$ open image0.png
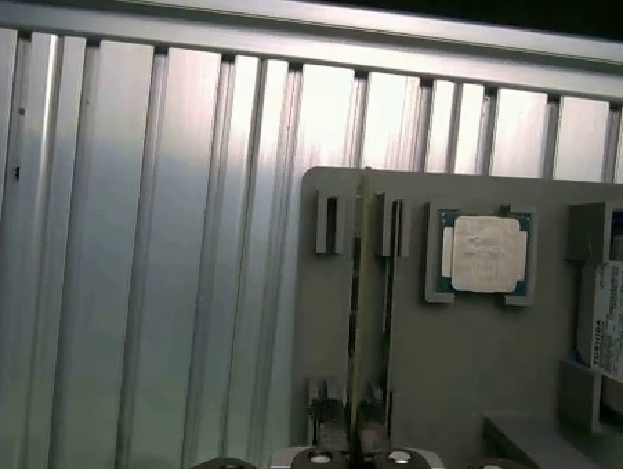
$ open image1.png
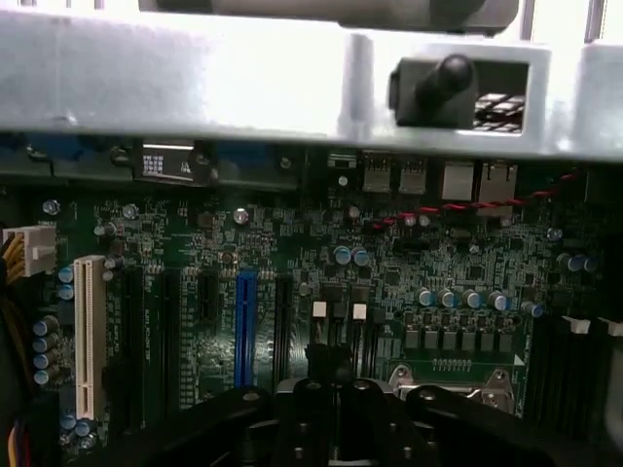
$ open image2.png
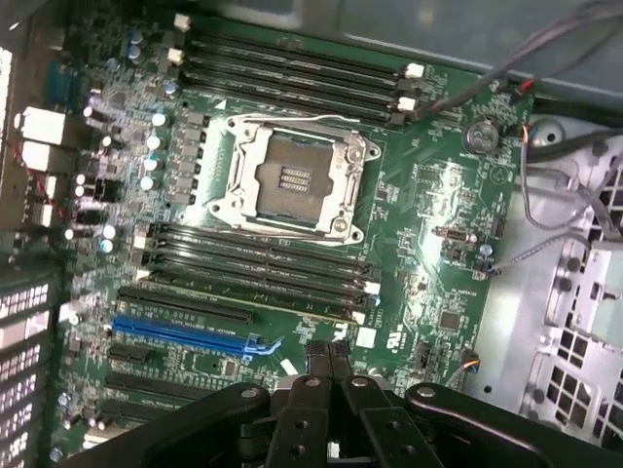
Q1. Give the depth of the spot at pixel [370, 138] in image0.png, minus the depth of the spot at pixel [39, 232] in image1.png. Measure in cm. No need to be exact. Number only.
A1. 14

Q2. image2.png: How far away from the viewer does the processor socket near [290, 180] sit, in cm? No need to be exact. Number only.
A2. 25

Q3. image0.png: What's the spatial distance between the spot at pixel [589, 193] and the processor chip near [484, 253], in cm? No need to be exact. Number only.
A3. 8

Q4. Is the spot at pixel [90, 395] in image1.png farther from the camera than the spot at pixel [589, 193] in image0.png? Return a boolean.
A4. False

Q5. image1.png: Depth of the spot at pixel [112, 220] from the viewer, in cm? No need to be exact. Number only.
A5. 20

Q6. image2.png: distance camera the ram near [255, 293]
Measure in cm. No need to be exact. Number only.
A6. 25

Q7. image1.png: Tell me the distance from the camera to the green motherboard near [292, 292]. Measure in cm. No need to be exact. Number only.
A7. 21

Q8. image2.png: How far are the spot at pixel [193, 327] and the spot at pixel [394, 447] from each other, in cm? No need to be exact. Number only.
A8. 21

